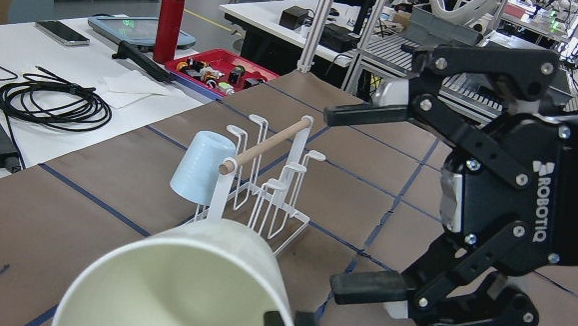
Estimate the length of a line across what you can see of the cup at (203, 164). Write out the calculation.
Physical size ≈ 9.6 cm
Edges: (186, 198), (219, 134)
Apparent size = √((219 - 186)² + (198 - 134)²) = 72 px
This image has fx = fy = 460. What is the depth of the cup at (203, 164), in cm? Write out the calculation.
Distance = focal length × physical size / apparent size = 460 × 9.6 / 72 = 61.3 cm
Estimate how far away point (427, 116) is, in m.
0.199
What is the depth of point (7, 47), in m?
1.182
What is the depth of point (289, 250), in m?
0.720
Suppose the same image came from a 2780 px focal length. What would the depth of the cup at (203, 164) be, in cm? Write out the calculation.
Distance = focal length × physical size / apparent size = 2780 × 9.6 / 72 = 370.7 cm
